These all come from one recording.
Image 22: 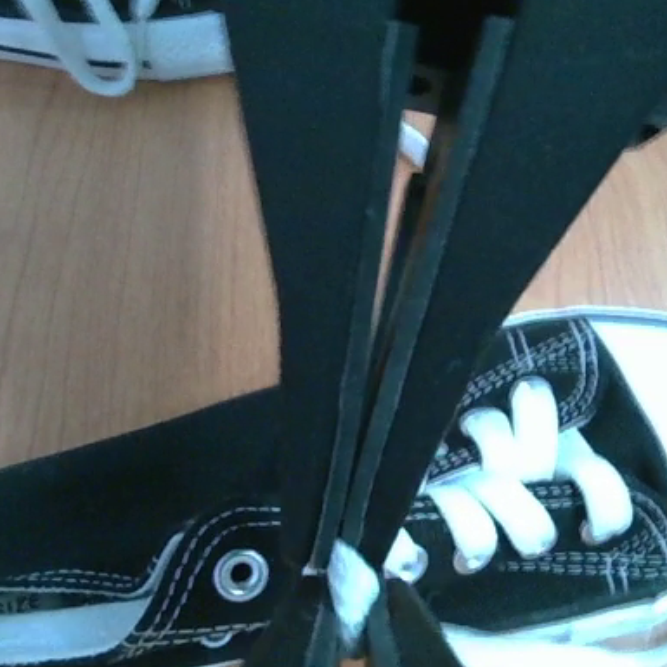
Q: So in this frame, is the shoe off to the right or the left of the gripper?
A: right
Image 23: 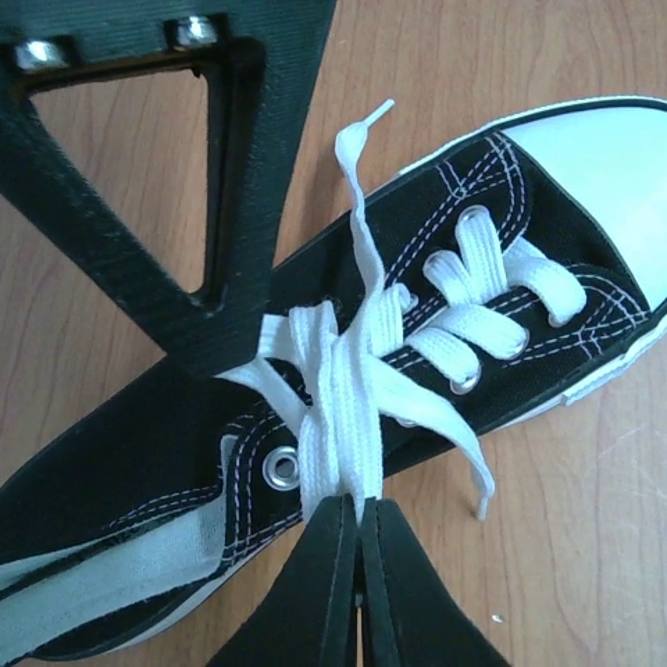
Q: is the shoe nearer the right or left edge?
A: right
